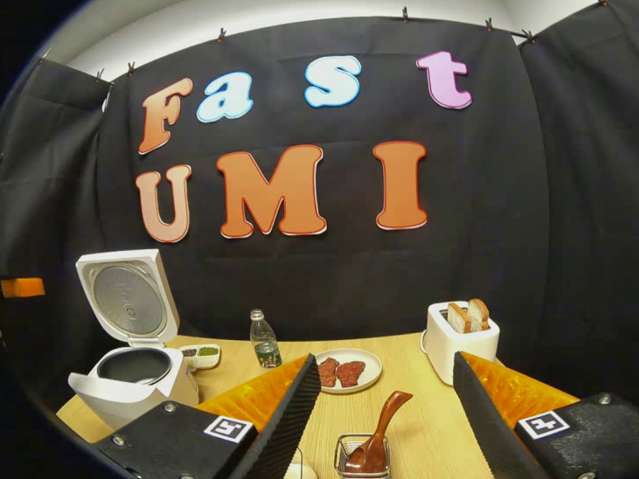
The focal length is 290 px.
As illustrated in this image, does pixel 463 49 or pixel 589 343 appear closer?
pixel 589 343

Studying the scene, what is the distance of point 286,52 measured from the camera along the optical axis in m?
0.797

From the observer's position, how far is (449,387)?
486mm

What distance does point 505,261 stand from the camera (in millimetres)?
801

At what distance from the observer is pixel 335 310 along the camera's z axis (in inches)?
35.89

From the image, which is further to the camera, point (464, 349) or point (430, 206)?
point (430, 206)

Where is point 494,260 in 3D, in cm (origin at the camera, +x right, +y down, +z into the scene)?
(58.1, 8.4, 80.9)

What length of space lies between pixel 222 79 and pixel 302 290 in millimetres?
915

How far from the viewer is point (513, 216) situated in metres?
0.774

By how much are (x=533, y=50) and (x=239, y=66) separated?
3.831ft

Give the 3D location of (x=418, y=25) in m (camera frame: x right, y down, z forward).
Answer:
(0.303, -0.912, 0.707)

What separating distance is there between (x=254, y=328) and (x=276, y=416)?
0.569m

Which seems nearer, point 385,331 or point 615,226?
point 615,226

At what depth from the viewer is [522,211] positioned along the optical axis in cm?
76.5

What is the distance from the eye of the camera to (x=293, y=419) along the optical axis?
0.097 m

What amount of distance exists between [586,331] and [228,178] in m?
1.299

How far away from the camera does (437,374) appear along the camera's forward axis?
54.7 centimetres

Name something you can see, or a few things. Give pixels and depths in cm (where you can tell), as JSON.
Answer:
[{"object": "little dish", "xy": [202, 357], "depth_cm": 76.0}, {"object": "raised lid", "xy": [126, 296]}, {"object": "small bottle", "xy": [265, 341], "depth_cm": 61.5}, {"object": "wooden spoon", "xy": [381, 428]}, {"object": "wooden table", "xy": [423, 447]}, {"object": "cooker", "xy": [130, 379]}]
